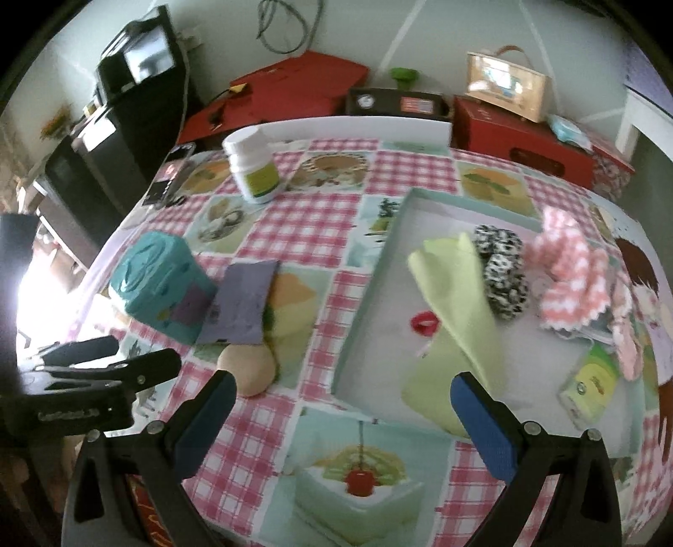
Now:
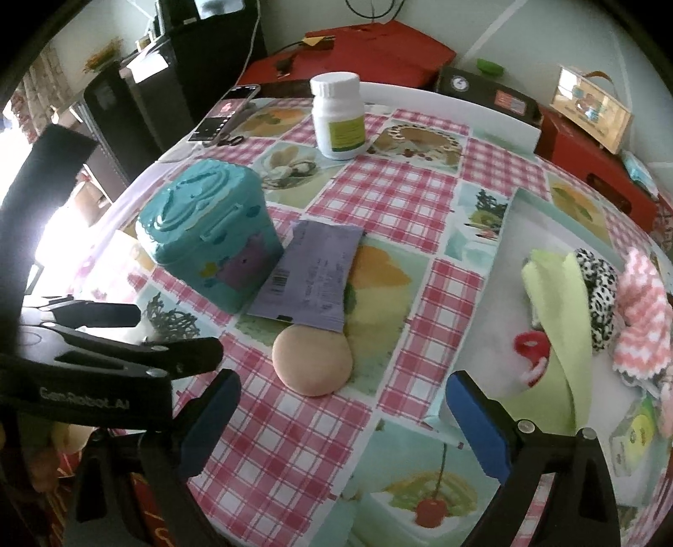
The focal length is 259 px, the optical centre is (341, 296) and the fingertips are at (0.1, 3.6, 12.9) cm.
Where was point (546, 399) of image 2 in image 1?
[443, 369]
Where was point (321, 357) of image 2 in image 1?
[251, 365]
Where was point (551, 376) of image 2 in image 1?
[442, 347]
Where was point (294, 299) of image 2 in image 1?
[226, 325]
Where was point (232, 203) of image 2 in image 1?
[169, 264]
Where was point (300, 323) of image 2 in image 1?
[233, 343]
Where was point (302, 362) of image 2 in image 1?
[238, 372]
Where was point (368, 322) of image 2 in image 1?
[285, 333]
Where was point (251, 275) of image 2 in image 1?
[195, 314]
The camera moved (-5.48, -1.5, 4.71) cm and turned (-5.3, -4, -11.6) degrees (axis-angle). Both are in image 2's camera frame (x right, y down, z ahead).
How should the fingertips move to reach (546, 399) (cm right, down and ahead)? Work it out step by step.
Same point in image 1: (443, 369)
Lens distortion: too large to triangulate
Depth ≈ 11.0 cm
Right of the camera ≈ 12.4 cm
Down from the camera ≈ 6.2 cm
Offset = (right, down, depth) − fingertips = (12.4, 6.2, 11.0) − (0.1, 3.6, 12.9) = (12.3, 2.6, -1.9) cm
Is that point where the fingertips would close? no
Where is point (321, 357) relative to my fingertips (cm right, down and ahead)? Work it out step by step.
Same point in image 1: (251, 365)
Lens distortion: too large to triangulate
Depth ≈ 15.3 cm
Right of the camera = (x − centre x) × depth ÷ focal length = (321 − 341) × 15.3 ÷ 259 = -1.2 cm
Down from the camera = (y − centre y) × depth ÷ focal length = (357 − 296) × 15.3 ÷ 259 = 3.6 cm
Offset = (right, down, depth) − fingertips = (-1.2, 3.6, 15.3) − (0.1, 3.6, 12.9) = (-1.3, 0.0, 2.4) cm
Is that point where the fingertips would close? no
